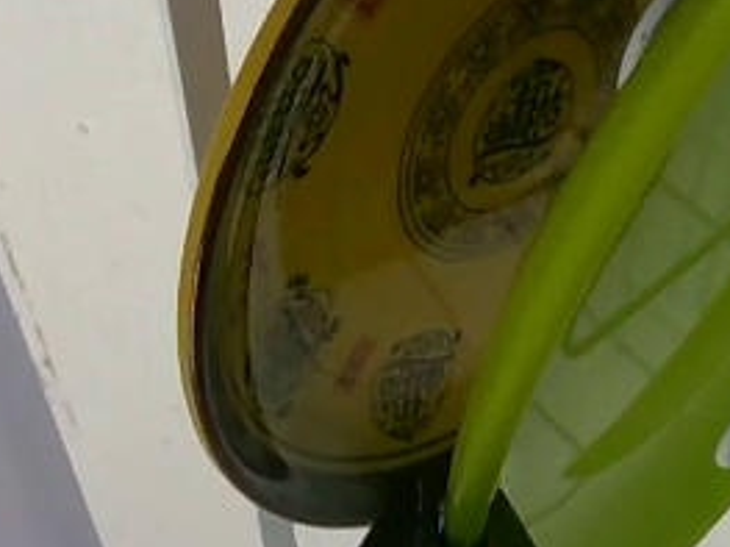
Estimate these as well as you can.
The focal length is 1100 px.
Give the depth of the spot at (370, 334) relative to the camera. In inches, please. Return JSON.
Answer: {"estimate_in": 7.4}
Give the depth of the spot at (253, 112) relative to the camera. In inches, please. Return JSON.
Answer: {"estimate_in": 5.3}
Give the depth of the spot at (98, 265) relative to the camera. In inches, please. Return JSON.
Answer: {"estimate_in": 19.1}
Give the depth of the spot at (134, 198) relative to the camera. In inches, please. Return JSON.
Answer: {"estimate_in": 16.9}
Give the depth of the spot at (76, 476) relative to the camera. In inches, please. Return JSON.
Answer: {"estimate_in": 26.7}
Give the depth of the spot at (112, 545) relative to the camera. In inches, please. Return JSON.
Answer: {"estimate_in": 28.3}
